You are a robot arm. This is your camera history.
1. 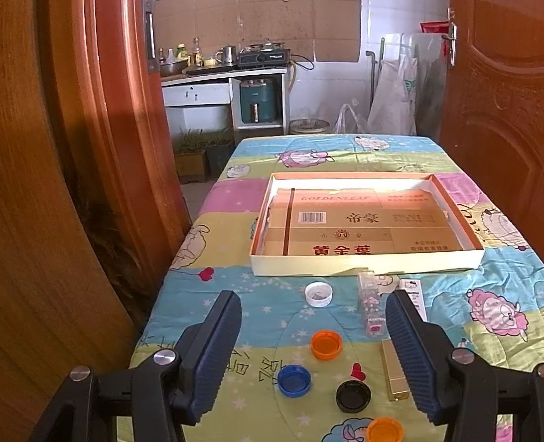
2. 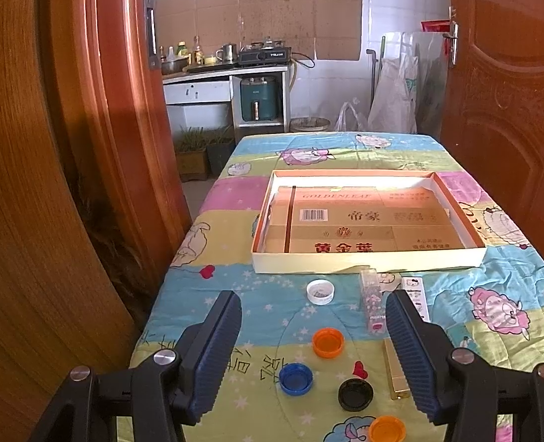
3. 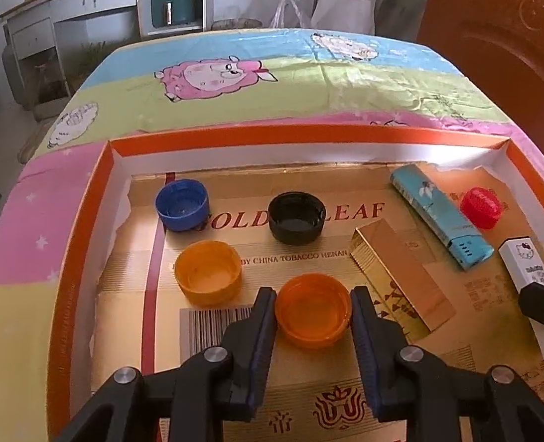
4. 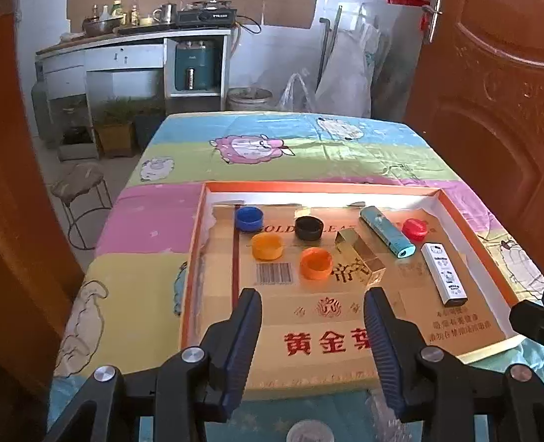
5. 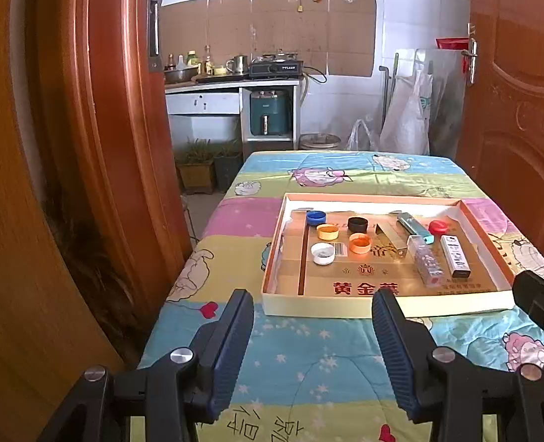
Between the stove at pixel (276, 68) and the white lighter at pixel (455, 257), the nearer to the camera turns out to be the white lighter.
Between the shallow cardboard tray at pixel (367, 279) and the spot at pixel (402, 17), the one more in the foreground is the shallow cardboard tray at pixel (367, 279).
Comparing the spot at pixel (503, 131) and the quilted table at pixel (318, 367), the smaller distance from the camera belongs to the quilted table at pixel (318, 367).
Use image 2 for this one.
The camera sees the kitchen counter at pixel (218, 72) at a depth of 166.8 cm.
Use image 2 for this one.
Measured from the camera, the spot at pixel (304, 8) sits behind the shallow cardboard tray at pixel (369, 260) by 148.4 cm.
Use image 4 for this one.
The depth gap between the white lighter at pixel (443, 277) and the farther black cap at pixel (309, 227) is 5.4 cm.
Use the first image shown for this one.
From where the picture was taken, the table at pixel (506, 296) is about 28.9 cm away.
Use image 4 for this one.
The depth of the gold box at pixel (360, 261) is 27.9 cm.
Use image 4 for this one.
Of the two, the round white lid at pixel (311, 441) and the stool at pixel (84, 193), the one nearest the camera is the round white lid.
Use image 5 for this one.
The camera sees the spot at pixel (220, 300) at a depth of 34.2 cm.
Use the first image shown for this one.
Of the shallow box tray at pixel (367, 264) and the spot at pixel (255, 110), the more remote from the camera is the spot at pixel (255, 110).
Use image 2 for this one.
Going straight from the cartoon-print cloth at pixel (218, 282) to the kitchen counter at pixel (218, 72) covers 163.5 cm.
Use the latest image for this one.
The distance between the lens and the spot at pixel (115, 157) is 26.5 cm.
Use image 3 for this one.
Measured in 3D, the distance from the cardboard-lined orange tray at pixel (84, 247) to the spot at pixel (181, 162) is 8.2 cm.
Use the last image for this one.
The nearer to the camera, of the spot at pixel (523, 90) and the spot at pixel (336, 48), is the spot at pixel (523, 90).
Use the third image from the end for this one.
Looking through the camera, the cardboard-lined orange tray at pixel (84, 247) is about 13.4 cm away.
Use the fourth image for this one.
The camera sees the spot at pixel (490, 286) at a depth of 25.8 cm.
